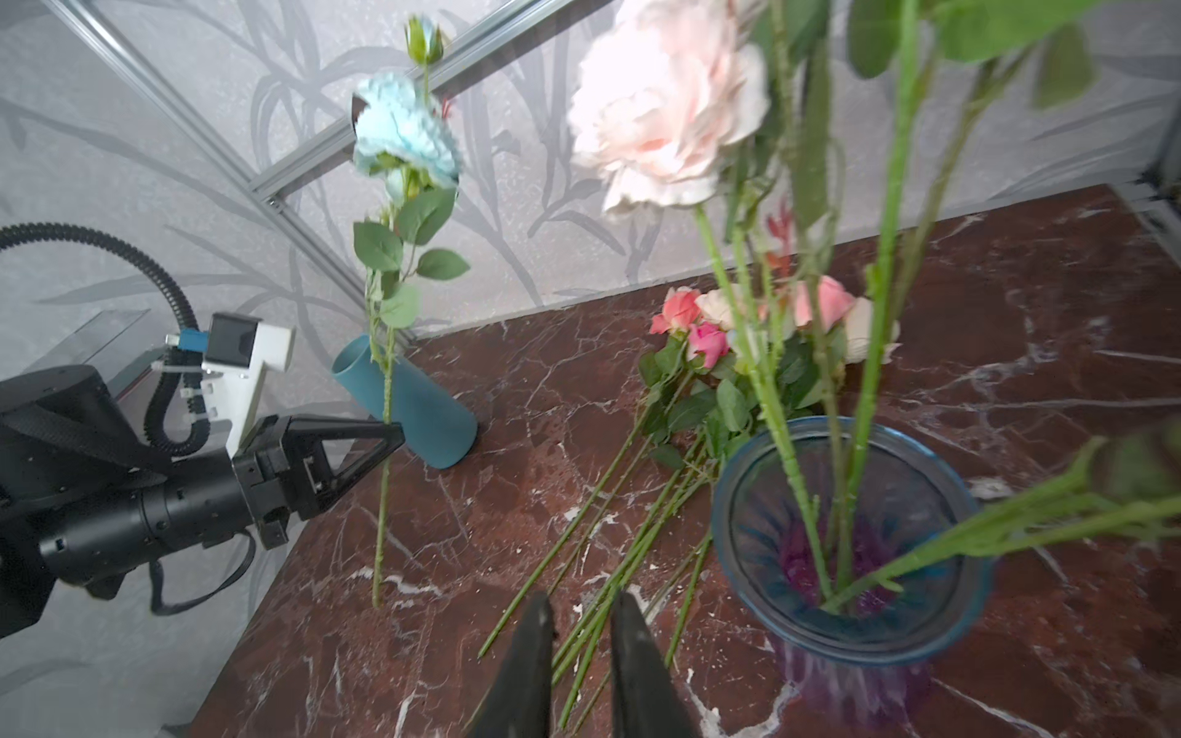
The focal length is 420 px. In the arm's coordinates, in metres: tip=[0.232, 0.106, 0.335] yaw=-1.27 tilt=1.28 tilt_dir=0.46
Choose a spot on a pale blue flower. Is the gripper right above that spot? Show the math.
Pale blue flower: pixel (402, 127)
Going straight down, the gripper lands: below the image
Error right in the image ~ -0.097 m
Error up in the image ~ 0.284 m
Image right, in the arm's axes = (cos(yaw), sin(yaw)) = (cos(-1.27), sin(-1.27)) = (0.296, -0.955)
Image up, in the arm's axes = (-sin(yaw), cos(yaw)) = (0.955, 0.296)
Move = error right * image right + error up * image up = -0.097 * (0.296, -0.955) + 0.284 * (0.955, 0.296) = (0.243, 0.177) m
Target = tip + move = (0.232, 0.106) + (0.243, 0.177) = (0.475, 0.283) m
Distance to move = sqrt(0.243**2 + 0.177**2) = 0.301 m
Lined up (within 0.02 m)? 0.301 >= 0.02, so no
